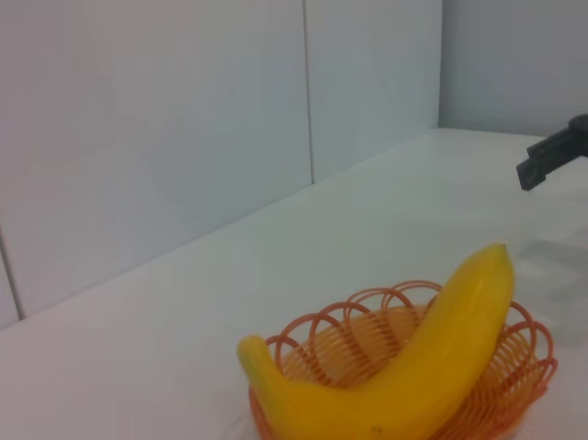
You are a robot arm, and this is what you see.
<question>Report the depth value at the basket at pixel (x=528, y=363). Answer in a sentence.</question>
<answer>Judging by eye, the basket at pixel (x=528, y=363) is 31.5 cm from the camera.</answer>
